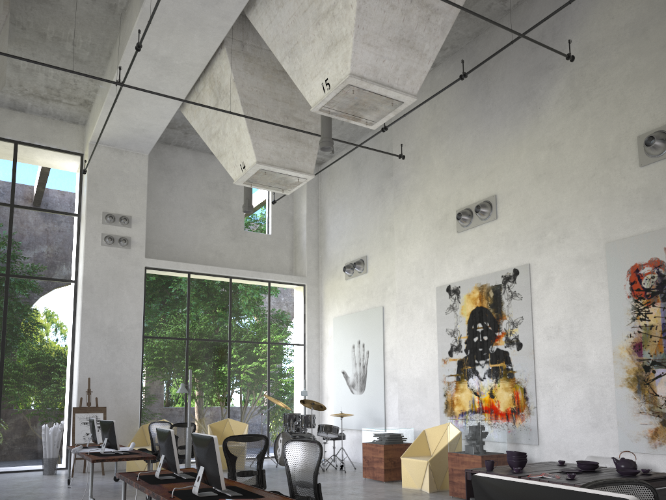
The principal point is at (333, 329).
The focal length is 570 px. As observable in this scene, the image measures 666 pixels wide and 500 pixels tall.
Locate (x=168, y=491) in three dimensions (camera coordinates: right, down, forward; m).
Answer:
(-1.59, 1.56, 5.52)

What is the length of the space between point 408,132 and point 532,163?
383cm

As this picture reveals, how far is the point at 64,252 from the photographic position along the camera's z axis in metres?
31.6

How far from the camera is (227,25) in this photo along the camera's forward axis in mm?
9556

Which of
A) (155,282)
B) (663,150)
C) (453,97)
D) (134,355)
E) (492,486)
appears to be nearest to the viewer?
(492,486)

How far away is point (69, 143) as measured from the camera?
47.1 ft

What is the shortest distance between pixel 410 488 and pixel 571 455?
2822 millimetres

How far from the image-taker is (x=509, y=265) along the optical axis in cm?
1004

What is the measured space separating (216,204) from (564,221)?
1012cm

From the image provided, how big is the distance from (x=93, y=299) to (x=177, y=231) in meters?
3.16

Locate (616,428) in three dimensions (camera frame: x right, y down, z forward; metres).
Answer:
(4.06, 1.41, 8.17)

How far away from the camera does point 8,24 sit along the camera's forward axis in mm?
8804

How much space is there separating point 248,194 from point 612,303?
24.1 ft

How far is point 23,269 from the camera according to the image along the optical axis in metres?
29.4

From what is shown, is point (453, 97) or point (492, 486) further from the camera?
point (453, 97)

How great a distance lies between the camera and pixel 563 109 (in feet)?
30.4

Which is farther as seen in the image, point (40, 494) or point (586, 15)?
point (40, 494)

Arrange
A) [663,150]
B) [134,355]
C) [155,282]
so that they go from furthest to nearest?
[155,282]
[134,355]
[663,150]

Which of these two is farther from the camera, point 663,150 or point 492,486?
point 663,150

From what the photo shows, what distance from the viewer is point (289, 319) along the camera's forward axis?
3963 centimetres

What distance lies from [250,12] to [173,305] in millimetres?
25192

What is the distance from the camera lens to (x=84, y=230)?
44.5 ft

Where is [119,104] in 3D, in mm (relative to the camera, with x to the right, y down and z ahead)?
(-4504, -4754, 12081)
